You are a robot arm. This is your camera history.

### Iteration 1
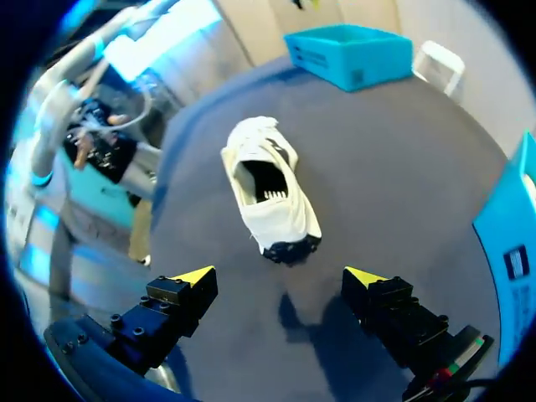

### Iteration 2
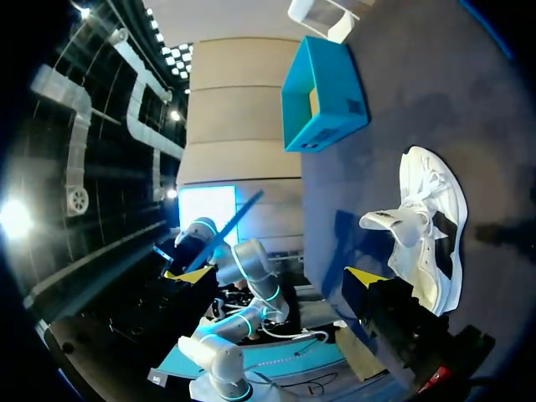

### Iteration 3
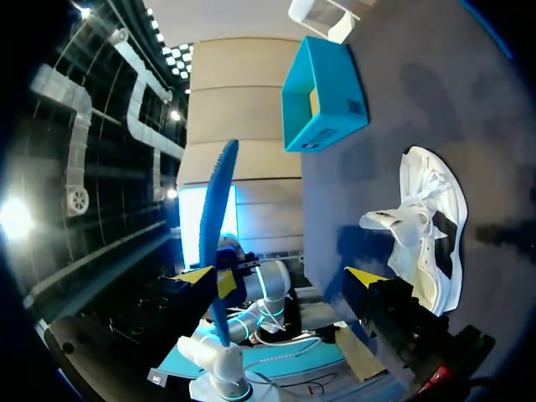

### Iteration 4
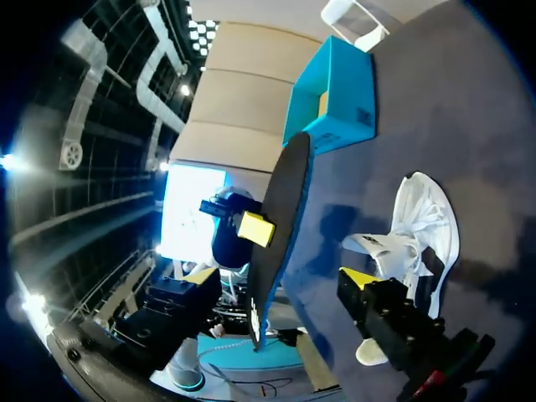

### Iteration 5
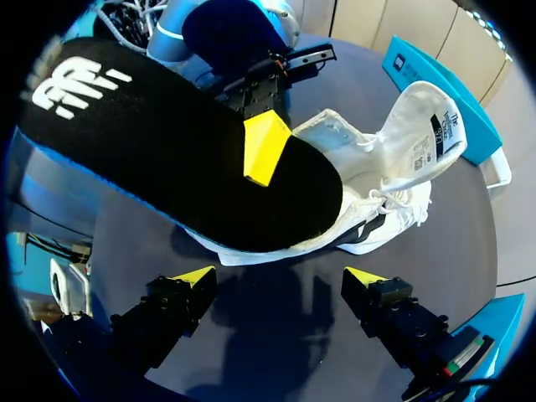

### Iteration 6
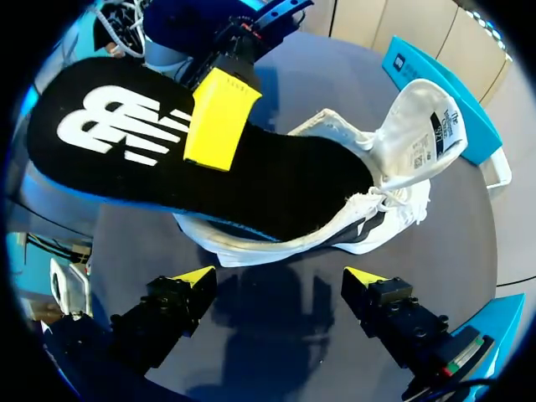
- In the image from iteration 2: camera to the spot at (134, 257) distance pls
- Roughly 3499 millimeters.
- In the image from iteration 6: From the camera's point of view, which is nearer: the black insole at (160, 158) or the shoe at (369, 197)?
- The black insole.
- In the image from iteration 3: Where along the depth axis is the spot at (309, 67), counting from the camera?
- Roughly 481 millimeters.
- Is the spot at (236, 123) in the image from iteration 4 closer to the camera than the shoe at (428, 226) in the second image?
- No.
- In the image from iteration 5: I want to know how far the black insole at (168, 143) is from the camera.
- Roughly 55 millimeters.
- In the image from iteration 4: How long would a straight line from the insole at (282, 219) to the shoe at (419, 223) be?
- Roughly 170 millimeters.
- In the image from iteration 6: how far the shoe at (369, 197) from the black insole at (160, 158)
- Roughly 109 millimeters.
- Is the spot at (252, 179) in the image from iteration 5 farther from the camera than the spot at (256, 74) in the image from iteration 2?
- No.
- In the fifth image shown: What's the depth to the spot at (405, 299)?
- Roughly 57 millimeters.
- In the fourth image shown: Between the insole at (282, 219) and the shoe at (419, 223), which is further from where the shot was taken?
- The shoe.
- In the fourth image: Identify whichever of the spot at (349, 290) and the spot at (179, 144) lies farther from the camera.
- The spot at (179, 144).
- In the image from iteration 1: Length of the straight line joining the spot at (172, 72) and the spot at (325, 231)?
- Roughly 2129 millimeters.
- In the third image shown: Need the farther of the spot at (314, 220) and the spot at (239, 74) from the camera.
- The spot at (239, 74).
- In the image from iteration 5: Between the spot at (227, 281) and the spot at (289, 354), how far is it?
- Roughly 115 millimeters.
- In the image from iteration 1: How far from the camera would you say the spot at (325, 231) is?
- Roughly 248 millimeters.
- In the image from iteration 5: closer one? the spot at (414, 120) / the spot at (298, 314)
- The spot at (414, 120).
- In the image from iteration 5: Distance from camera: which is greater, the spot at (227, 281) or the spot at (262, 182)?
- The spot at (227, 281).
